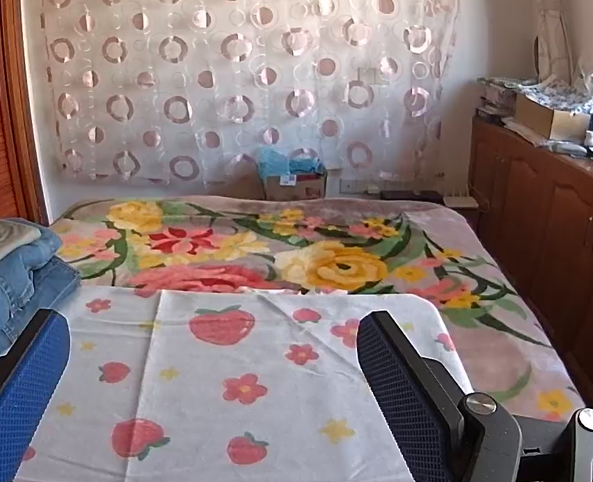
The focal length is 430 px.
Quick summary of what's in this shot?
A gripper faces a bed with a floral cover and a white fruit-print cloth, with folded jeans on the left, a circle-patterned curtain behind and cabinets on the right.

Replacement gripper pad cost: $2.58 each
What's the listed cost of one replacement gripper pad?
One replacement gripper pad costs $2.58.

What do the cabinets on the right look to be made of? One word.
Wood

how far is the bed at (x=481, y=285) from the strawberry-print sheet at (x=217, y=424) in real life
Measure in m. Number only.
0.95

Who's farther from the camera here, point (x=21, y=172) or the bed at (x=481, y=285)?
point (x=21, y=172)

